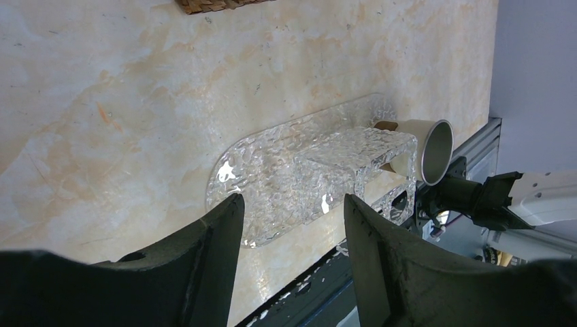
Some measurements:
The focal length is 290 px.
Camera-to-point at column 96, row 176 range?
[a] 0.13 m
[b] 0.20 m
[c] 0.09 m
[b]
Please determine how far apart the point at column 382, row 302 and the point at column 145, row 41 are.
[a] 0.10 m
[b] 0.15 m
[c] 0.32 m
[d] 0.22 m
[d]
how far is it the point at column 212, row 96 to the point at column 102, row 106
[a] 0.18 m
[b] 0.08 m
[b]
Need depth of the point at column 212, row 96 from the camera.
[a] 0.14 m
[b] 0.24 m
[b]
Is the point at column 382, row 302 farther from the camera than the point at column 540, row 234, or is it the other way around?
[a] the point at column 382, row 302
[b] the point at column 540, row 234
[b]
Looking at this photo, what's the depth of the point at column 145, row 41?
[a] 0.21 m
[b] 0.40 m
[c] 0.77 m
[a]
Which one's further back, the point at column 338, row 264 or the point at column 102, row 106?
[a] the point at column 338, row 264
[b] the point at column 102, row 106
[a]
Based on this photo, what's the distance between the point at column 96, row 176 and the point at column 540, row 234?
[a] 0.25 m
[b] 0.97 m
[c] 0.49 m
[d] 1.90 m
[b]
